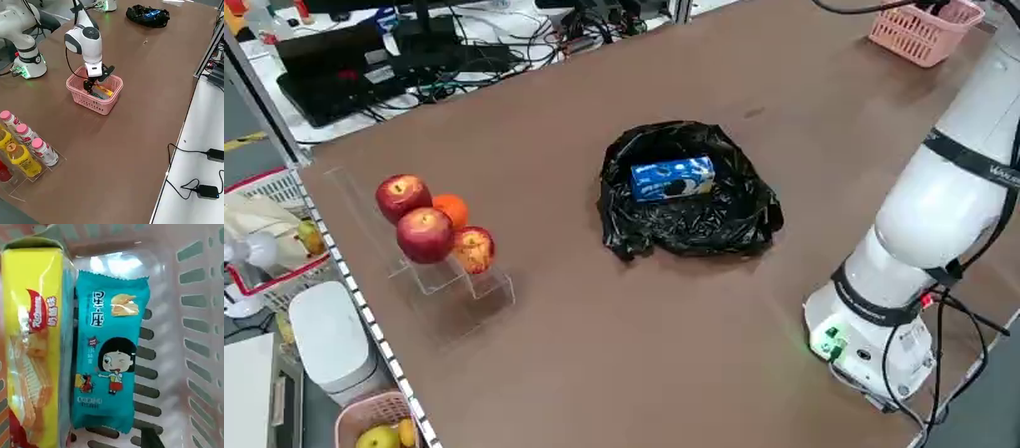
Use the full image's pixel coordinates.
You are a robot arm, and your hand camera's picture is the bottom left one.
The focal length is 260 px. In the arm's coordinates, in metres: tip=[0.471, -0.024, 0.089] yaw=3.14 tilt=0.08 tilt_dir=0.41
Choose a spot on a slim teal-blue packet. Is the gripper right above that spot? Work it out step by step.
Slim teal-blue packet: at (111, 359)
Spot straight below the gripper: (78, 401)
Error right in the picture ≈ 0.025 m
Error up in the picture ≈ 0.034 m
Picture right, in the arm's axes = (cos(yaw), sin(yaw)) = (cos(3.14), sin(3.14)) = (-1.000, 0.002)
Picture up, in the arm's axes = (-sin(yaw), cos(yaw)) = (-0.002, -1.000)
Move = error right * picture right + error up * picture up = 0.025 * (-1.000, 0.002) + 0.034 * (-0.002, -1.000) = (-0.025, -0.034) m
New position = tip + move = (0.471, -0.024) + (-0.025, -0.034) = (0.446, -0.058) m
Distance to move = sqrt((-0.025)^2 + (-0.034)^2) = 0.042 m
Lined up (within 0.02 m)? 0.042 >= 0.02, so no
